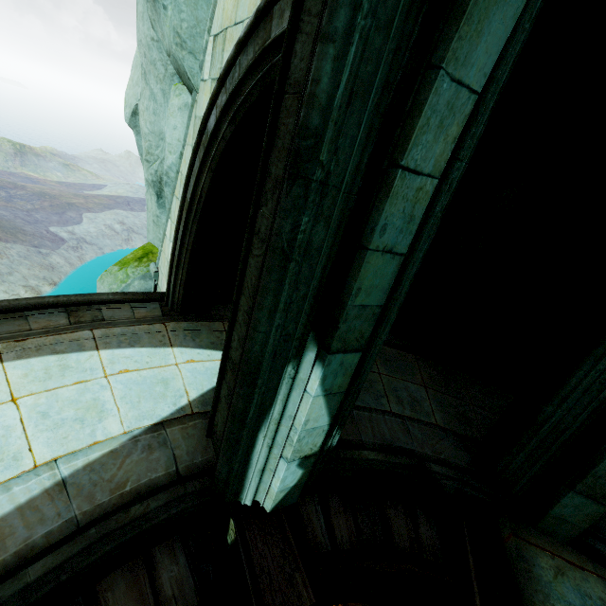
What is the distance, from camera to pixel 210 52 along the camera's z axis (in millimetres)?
3490

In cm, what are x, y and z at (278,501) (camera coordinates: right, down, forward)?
(-23, 191, 292)

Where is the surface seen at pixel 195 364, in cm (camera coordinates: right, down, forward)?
(-156, 88, 439)

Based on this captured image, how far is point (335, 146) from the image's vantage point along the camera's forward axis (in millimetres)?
1604

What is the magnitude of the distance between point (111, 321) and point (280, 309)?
12.9 feet

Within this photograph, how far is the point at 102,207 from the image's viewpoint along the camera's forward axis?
45500mm

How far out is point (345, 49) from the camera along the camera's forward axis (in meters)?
1.43

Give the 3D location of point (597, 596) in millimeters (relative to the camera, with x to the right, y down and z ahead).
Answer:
(3015, 3005, 3107)

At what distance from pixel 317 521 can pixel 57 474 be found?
265cm

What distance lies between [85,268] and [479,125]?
43102mm

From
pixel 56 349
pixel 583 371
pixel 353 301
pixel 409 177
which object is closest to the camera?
pixel 409 177

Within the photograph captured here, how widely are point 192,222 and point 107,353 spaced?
7.06 feet

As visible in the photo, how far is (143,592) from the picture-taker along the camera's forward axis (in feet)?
8.43

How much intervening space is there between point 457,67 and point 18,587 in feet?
13.1

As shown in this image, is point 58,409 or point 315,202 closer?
point 315,202

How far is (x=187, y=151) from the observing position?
4.40 metres

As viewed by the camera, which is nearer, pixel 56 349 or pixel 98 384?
pixel 98 384

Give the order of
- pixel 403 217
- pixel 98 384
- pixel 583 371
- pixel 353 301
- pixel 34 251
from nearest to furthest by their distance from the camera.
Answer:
pixel 403 217, pixel 353 301, pixel 583 371, pixel 98 384, pixel 34 251

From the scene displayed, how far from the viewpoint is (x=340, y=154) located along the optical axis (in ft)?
5.37

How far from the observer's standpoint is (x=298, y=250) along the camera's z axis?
6.04 feet

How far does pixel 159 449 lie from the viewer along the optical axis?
10.3 feet

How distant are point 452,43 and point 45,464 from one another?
13.8 ft
